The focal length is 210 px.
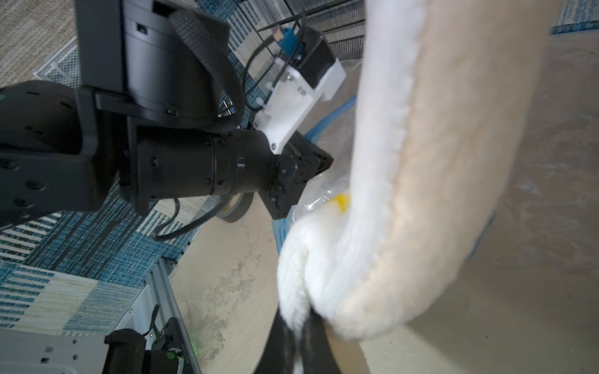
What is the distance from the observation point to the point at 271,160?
0.200 metres

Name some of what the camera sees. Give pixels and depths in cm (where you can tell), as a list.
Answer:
- beige floor [535, 291]: 20.5 cm
- white fleecy blanket [421, 162]
- clear plastic bag [327, 194]

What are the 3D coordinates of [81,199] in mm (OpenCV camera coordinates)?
(-128, 8, 125)

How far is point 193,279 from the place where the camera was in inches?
19.79

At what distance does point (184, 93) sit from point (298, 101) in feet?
0.304

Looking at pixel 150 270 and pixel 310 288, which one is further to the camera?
pixel 150 270

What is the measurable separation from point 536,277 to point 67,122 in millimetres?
405

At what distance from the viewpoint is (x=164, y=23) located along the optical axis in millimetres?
108

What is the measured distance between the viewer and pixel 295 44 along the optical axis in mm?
169

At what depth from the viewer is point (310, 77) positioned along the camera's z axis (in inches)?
7.01

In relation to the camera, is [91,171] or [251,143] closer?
[91,171]

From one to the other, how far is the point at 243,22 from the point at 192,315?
28.00 inches

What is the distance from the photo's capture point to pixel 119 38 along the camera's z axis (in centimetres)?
11.0

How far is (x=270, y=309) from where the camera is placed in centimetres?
35.4

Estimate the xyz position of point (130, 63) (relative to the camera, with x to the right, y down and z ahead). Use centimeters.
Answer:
(-9.1, -6.3, 11.5)

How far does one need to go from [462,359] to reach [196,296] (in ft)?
1.548

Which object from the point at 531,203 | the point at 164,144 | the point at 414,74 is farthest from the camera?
the point at 531,203

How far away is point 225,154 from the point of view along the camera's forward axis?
6.69 inches
